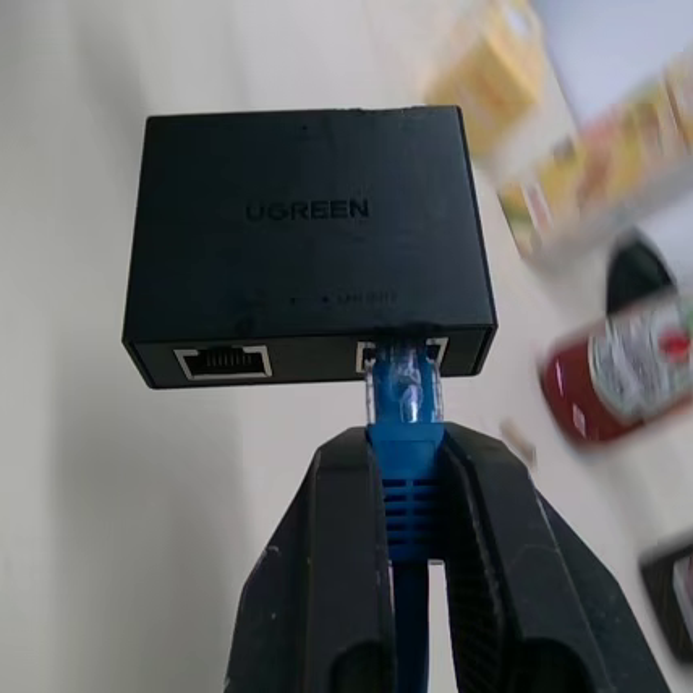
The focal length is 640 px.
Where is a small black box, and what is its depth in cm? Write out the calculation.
Pixel: (305, 235)
Edges: (133, 253), (482, 238)
Size in pixels = sqrt((482 - 133)**2 + (253 - 238)**2) = 349 px
Real size ~ 5.8 cm
Distance from the camera = focal length * real size / size in pixels = 640 * 5.8 / 349 = 10.6 cm
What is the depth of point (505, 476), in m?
0.078
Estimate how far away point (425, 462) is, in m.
0.093
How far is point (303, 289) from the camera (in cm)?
10.2
